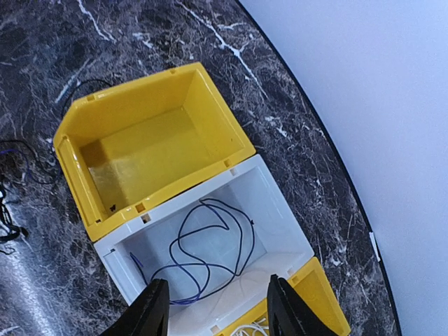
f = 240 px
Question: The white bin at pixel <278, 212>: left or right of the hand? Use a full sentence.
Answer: With respect to the fingers, the white bin at pixel <278, 212> is located on the right.

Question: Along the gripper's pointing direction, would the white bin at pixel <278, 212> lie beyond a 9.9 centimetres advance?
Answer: yes

